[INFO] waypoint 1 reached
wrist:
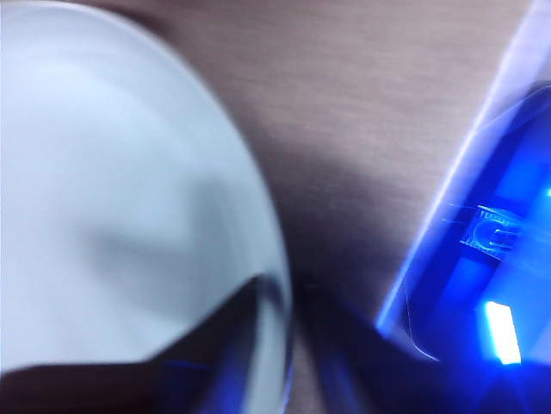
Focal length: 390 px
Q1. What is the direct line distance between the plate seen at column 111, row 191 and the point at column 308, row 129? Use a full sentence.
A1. The plate seen at column 111, row 191 and the point at column 308, row 129 are 7.7 centimeters apart.

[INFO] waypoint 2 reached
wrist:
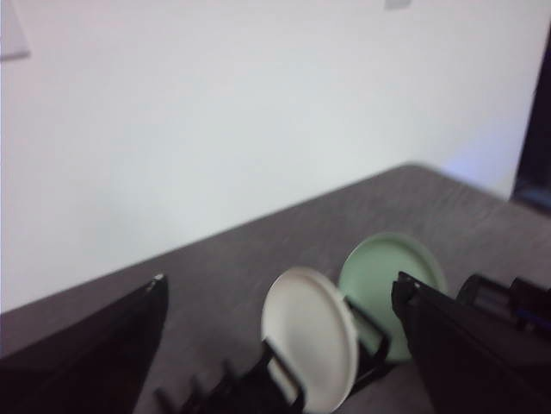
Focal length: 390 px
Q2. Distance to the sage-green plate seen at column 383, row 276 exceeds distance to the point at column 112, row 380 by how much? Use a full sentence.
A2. The difference in camera distance, the sage-green plate seen at column 383, row 276 minus the point at column 112, row 380, is 56.1 centimeters.

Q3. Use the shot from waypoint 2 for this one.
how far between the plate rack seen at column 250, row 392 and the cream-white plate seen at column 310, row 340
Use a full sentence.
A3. The segment joining the plate rack seen at column 250, row 392 and the cream-white plate seen at column 310, row 340 has a length of 12.4 centimeters.

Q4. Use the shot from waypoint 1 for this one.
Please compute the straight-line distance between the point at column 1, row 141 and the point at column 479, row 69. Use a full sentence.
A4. The vector from the point at column 1, row 141 to the point at column 479, row 69 has a length of 17.9 centimeters.

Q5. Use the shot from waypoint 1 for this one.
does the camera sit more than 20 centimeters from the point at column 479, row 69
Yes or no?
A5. no

